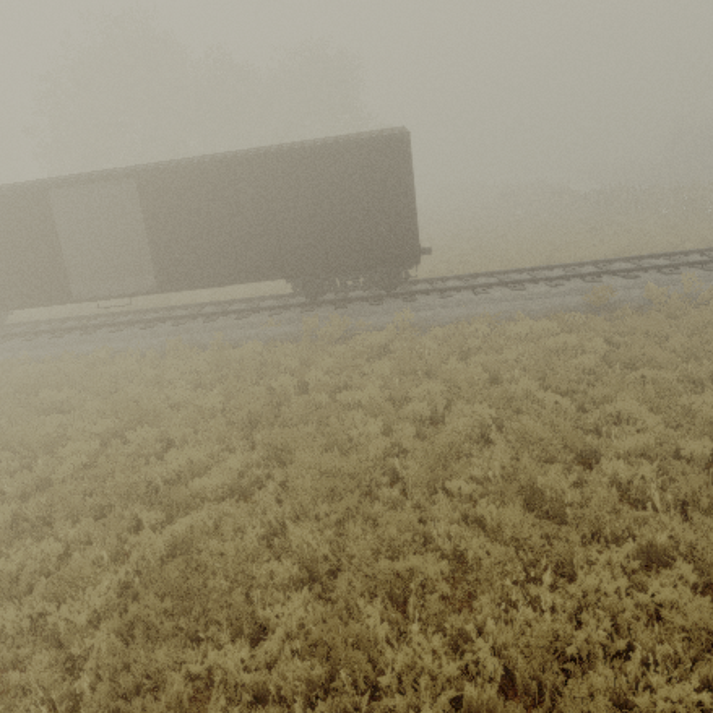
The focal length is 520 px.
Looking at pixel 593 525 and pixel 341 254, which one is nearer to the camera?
pixel 593 525

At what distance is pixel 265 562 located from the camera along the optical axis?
6.08 metres

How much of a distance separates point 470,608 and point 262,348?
30.4ft

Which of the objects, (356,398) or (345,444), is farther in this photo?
(356,398)

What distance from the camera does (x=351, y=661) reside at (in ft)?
16.2

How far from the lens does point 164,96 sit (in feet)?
105

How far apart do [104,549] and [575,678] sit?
526 cm

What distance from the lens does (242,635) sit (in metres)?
5.38

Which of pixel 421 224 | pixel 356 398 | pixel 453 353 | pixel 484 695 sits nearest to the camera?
pixel 484 695

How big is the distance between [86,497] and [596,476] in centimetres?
716

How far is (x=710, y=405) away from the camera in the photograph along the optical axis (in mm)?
8161

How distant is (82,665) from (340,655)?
2639 millimetres

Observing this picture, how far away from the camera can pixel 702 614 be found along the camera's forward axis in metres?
4.83

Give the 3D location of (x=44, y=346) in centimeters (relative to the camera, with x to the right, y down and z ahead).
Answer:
(-988, -34, 1568)

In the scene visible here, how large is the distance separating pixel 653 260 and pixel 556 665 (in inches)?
612

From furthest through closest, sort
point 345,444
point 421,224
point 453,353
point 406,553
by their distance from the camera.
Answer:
point 421,224
point 453,353
point 345,444
point 406,553

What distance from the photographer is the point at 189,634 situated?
18.4 feet

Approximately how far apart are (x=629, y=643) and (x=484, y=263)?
1660cm

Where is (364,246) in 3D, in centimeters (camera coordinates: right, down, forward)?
(19, -323, 1473)

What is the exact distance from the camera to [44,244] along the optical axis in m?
14.7

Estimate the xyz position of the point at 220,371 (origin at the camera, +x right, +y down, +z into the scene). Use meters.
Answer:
(-3.46, 0.31, 12.93)
